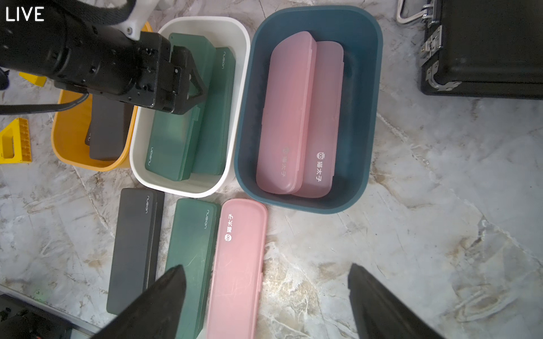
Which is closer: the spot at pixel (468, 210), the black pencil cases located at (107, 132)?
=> spot at pixel (468, 210)
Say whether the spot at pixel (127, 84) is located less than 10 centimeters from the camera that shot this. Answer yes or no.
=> No
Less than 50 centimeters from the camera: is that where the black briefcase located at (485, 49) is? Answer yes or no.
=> Yes
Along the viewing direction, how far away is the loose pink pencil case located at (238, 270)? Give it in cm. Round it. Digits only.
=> 29
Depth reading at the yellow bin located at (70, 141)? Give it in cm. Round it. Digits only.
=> 34
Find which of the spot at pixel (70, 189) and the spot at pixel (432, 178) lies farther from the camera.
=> spot at pixel (70, 189)
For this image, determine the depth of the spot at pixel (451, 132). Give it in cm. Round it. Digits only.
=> 26
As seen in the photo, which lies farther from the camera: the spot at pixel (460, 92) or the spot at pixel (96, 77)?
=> spot at pixel (460, 92)
